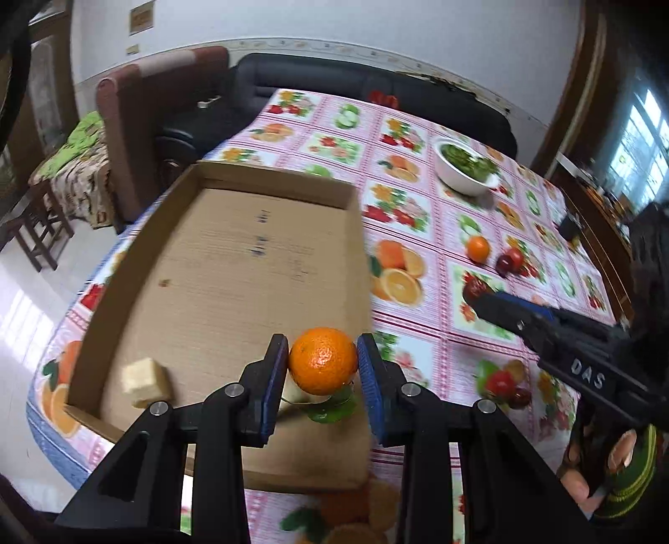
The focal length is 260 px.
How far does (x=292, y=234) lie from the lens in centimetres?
26.9

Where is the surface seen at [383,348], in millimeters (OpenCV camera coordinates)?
(52, 63, 210)

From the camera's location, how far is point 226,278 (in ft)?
0.722

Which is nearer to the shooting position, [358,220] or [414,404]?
[414,404]

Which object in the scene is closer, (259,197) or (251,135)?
(259,197)

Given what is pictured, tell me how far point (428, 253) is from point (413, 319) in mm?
102

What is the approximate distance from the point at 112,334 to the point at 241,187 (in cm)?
22.4

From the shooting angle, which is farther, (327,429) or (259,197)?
(259,197)

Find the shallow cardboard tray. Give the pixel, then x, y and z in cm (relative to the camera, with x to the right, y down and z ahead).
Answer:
(234, 275), at (-7.8, 0.1, 22.3)

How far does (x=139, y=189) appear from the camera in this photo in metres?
1.055

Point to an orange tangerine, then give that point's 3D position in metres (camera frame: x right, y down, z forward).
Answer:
[322, 359], at (0.000, 0.036, 0.105)

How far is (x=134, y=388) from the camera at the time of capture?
0.123 meters

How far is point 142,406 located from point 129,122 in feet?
4.151

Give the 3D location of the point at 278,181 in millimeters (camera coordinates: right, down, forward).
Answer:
(-52, -112, 292)

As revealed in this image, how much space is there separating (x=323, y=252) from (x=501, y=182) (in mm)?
501

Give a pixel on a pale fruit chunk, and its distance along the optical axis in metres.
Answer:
[141,383], 0.126 metres

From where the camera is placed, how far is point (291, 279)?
0.232 meters

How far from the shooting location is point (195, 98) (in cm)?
111.5

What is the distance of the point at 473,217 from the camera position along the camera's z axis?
14.37 inches

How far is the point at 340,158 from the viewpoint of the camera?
0.399 meters
